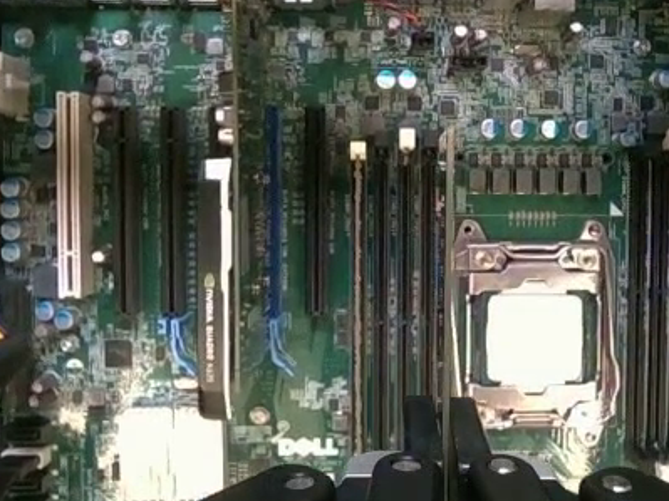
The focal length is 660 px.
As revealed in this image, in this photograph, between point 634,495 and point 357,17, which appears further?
point 357,17

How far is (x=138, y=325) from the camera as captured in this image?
299mm

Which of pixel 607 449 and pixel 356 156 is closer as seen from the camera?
pixel 356 156

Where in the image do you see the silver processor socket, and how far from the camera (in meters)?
[535,342], 0.286 meters

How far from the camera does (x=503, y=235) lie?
289 mm

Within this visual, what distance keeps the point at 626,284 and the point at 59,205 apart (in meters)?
0.25

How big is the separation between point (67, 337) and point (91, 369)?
0.057ft

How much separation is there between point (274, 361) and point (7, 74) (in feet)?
0.52

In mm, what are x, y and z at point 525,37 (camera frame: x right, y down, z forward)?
(85, -94, 281)

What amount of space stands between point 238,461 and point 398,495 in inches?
8.54

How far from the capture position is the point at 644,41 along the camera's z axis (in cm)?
27.8

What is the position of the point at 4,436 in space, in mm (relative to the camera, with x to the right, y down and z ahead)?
(-141, 80, 299)

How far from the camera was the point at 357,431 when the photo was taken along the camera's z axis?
29.5 cm

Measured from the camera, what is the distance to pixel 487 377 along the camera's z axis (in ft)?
0.95

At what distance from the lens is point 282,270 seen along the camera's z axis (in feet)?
0.97

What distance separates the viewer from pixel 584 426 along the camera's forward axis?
29.2 centimetres

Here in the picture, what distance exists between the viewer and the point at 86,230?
0.943ft
